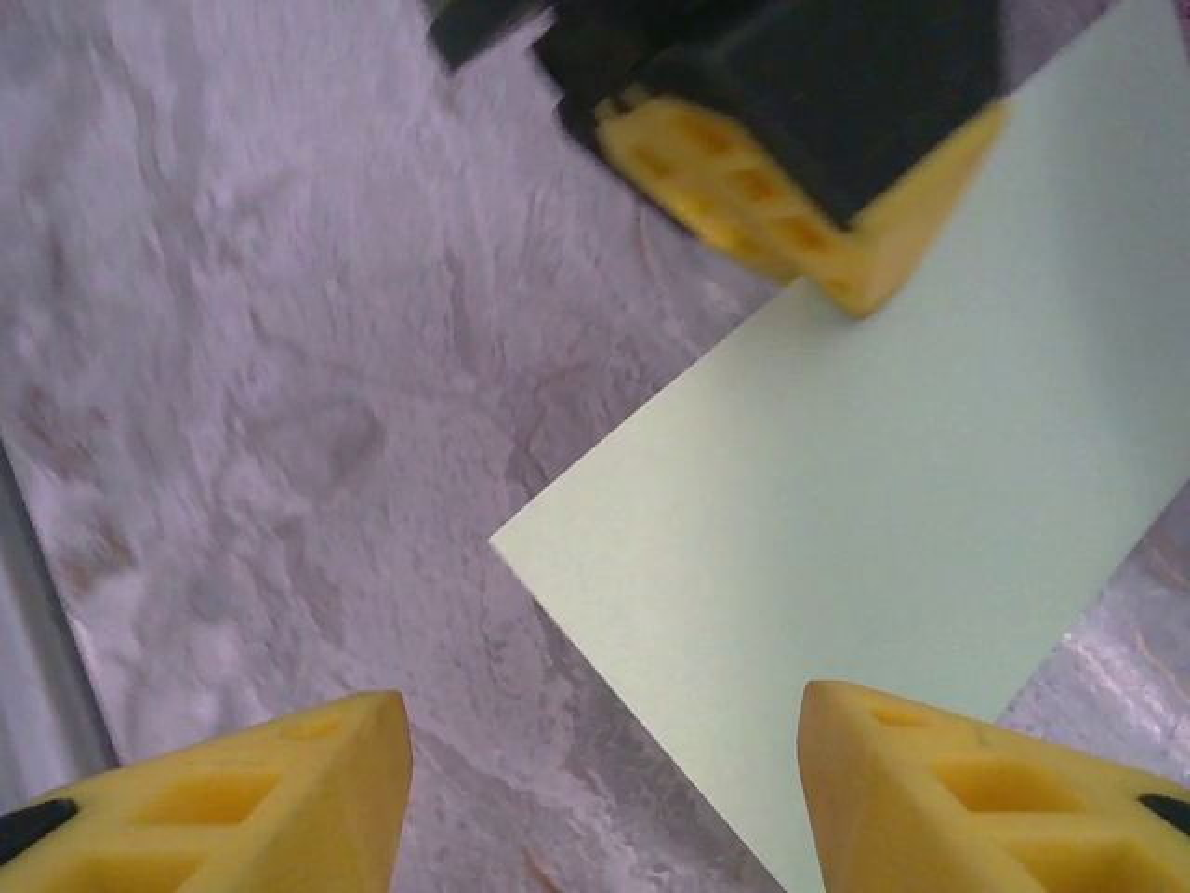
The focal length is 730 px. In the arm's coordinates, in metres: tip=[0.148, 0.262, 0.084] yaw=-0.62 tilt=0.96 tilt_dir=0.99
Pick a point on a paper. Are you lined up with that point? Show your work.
Paper: at (889, 501)
Going straight down, the gripper lands at: (624, 774)
Error right in the image ~ 0.054 m
Error up in the image ~ 0.045 m
Image right, in the arm's axes = (cos(yaw), sin(yaw)) = (cos(-0.62), sin(-0.62)) = (0.814, -0.581)
Image up, in the arm's axes = (-sin(yaw), cos(yaw)) = (0.581, 0.814)
Move = error right * image right + error up * image up = 0.054 * (0.814, -0.581) + 0.045 * (0.581, 0.814) = (0.070, 0.005) m
New position = tip + move = (0.148, 0.262) + (0.070, 0.005) = (0.218, 0.267) m
Length of the move = sqrt(0.070**2 + 0.005**2) = 0.070 m
Lined up (within 0.02 m)? 0.070 >= 0.02, so no
